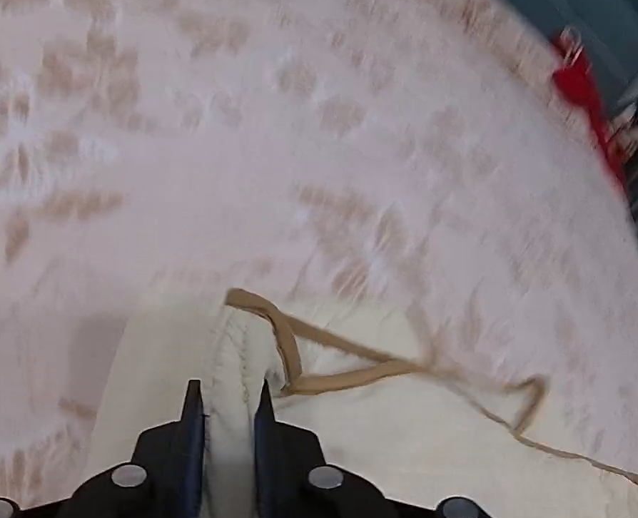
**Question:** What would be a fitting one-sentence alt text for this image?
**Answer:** A black gripper pinches a cream cloth with tan edging on a pale pink floral fabric.

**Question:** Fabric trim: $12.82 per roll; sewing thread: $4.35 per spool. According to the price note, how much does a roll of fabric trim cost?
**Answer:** $12.82 per roll

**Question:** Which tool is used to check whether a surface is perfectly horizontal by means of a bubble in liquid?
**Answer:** A spirit level

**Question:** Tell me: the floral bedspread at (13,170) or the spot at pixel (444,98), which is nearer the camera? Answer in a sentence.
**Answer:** I'd say the floral bedspread at (13,170).

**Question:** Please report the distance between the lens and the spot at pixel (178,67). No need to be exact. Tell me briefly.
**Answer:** Maybe 35 cm.

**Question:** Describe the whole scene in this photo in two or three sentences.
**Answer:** A black two-fingered gripper reaches in from the bottom edge and holds a fold of cream cloth with tan trim. The cloth lies on a pale pink surface covered in a faded brownish floral pattern. In the upper right corner there is a red item near a teal area.

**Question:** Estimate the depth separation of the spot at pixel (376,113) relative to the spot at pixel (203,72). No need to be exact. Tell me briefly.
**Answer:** by 14 cm

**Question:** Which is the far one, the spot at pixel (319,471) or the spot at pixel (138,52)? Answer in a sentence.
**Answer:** The spot at pixel (138,52) is more distant.

